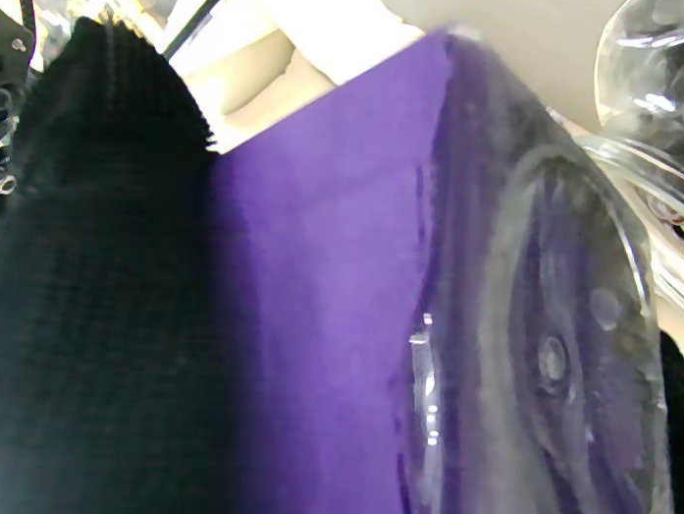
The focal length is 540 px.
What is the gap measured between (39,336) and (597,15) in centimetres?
45.0

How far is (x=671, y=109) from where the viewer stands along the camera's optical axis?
0.096 meters

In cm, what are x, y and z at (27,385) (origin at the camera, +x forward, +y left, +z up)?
(5.4, 2.9, -1.2)

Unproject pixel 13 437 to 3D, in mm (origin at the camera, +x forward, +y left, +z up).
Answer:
(52, 30, -17)

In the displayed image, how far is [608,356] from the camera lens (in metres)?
0.073

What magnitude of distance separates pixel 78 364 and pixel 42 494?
1.2 centimetres

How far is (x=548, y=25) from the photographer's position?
1.607 ft

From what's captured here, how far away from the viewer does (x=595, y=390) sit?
0.227 feet

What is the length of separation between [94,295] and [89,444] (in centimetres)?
1.5

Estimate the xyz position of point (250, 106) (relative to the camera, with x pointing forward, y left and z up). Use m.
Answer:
(1.052, 0.162, 0.272)

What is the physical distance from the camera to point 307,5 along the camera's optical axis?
3.303ft

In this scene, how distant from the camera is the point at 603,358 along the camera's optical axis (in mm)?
72

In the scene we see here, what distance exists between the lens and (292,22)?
1035 millimetres

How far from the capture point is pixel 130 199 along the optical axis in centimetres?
6.3

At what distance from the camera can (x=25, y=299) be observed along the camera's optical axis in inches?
2.23
